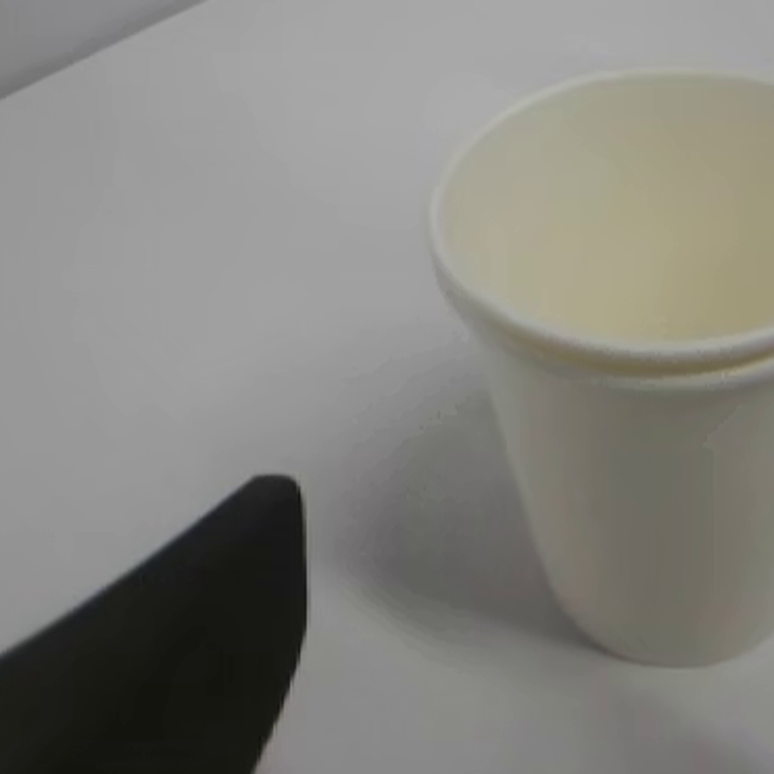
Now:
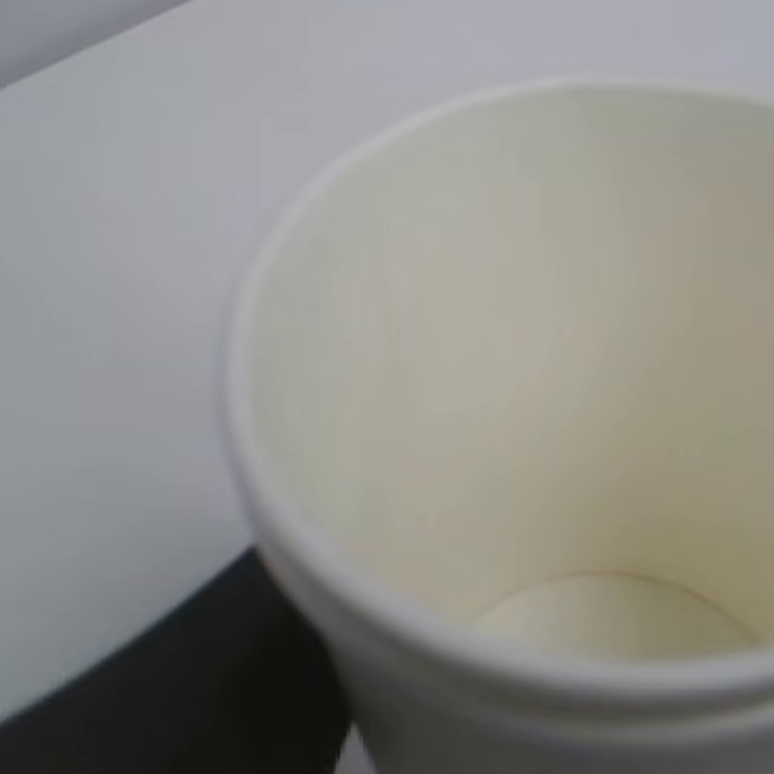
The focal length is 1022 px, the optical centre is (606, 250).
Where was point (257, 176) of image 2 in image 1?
[373, 67]
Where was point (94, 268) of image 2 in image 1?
[241, 139]
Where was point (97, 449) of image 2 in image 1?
[250, 258]
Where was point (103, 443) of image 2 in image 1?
[255, 253]
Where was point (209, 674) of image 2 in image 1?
on the gripper
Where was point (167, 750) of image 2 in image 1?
on the gripper
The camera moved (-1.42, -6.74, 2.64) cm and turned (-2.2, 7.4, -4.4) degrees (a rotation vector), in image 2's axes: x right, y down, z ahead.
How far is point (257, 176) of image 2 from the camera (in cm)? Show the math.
In image 1: (373, 67)
Lens distortion: small
Corrected for the turn = (373, 67) rotated by (2.2, -7.4, 4.4) degrees = (244, -5)
Parallax in y = -5 − 176 = -181 px
Pixels from centre = -5 − 250 = -255 px
Depth = (focal length × move down − pixels from centre × move ahead) ÷ parallax = (1022 × (-6.74) − (-255) × 2.64) ÷ (-181) = (-6888.28 − (-673.2)) ÷ (-181) = -6215.08 ÷ (-181) = 34.3 cm
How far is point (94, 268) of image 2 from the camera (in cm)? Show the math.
In image 1: (241, 139)
Lens distortion: small
Corrected for the turn = (241, 139) rotated by (2.2, -7.4, 4.4) degrees = (94, 57)
Parallax in y = 57 − 268 = -211 px
Pixels from centre = 57 − 250 = -193 px
Depth = (focal length × move down − pixels from centre × move ahead) ÷ parallax = (1022 × (-6.74) − (-193) × 2.64) ÷ (-211) = (-6888.28 − (-509.52)) ÷ (-211) = -6378.76 ÷ (-211) = 30.2 cm
